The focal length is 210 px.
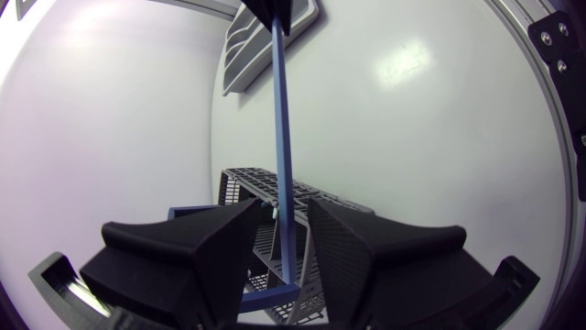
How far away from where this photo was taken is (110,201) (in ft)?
1.649

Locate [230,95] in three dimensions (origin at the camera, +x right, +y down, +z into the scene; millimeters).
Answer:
(-183, -182, 670)

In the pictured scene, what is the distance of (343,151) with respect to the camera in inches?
11.23

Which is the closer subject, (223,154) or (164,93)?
(223,154)

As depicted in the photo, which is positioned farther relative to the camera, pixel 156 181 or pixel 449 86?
pixel 156 181

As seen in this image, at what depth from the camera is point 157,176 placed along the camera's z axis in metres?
0.638

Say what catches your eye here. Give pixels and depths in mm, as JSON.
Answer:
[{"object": "drawer organizer", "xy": [240, 55], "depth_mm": 514}]

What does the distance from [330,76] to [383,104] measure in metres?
0.109

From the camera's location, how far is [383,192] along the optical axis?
0.753 feet

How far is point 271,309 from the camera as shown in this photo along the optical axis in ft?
0.665

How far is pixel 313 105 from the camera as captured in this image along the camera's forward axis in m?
0.344

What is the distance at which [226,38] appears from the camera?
62.1 cm

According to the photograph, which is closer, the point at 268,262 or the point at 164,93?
the point at 268,262

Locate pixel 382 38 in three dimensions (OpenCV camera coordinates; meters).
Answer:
(0.137, -0.155, 0.238)

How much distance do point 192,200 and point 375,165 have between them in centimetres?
66.1

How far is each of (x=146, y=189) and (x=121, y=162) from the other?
13.7cm

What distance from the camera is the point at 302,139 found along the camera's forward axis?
359 millimetres

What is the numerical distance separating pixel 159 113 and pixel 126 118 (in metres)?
0.141
